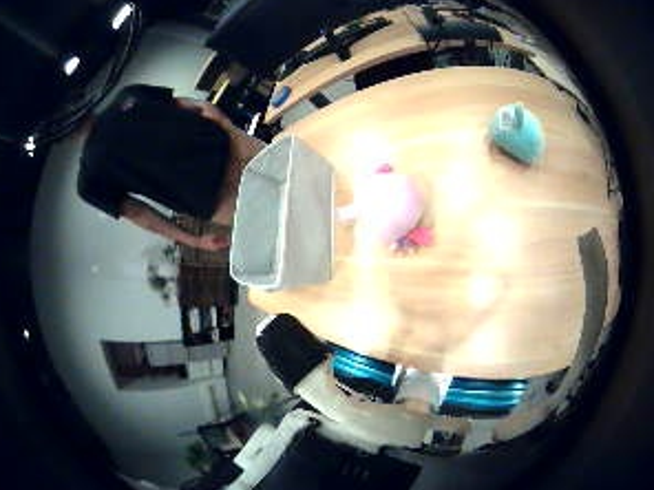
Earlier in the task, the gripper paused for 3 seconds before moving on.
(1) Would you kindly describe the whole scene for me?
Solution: This is a wide fisheye view of a room with a light wooden table, seen at a tilted angle. A grey bin, a pink item and a teal object are on or over the table, and a person in a dark top stands beside it. Parts of robotic equipment appear near the bottom, and more desks are in the background.
(2) what depth is the point at <237, 168> at
Measure in meters. Use a full sentence.
Solution: The point at <237, 168> has a depth from the camera of 0.536 m.
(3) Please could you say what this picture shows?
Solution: The picture shows a fisheye view of a wooden table with a few colourful objects and a grey bin, with a person in dark clothing standing nearby.
(4) Depth reading at the point at <401, 224>, in meters? Use a full sentence.
Solution: Relative to the camera, the point at <401, 224> sits at a depth of 0.258 m.
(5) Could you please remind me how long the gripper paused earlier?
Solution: The gripper paused for 3 seconds.
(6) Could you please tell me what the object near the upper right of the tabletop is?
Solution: It is a rounded teal object that looks like a small container or cup.
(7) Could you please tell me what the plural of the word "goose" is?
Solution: The plural of "goose" is "geese".
(8) The point at <445, 338> and the pink toy @ <392, 201>: distance, in meters? Use a full sentence.
Solution: The vector from the point at <445, 338> to the pink toy @ <392, 201> has a length of 0.266 m.
